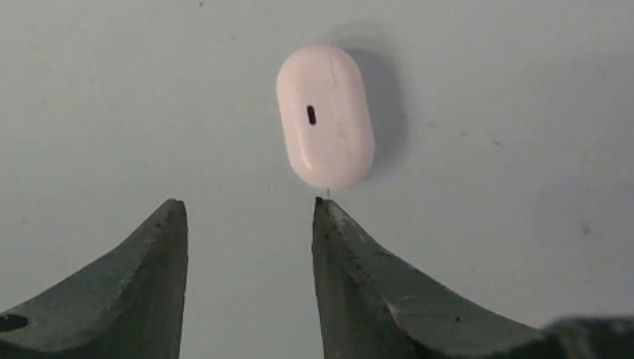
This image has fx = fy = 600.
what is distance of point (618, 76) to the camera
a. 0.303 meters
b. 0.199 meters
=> a
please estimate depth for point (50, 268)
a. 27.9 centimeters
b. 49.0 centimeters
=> a
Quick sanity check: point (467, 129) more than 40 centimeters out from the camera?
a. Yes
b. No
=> b
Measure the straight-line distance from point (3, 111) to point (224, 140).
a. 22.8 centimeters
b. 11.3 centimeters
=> b
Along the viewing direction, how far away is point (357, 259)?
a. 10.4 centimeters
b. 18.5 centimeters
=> a
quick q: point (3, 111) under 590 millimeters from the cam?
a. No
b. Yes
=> b
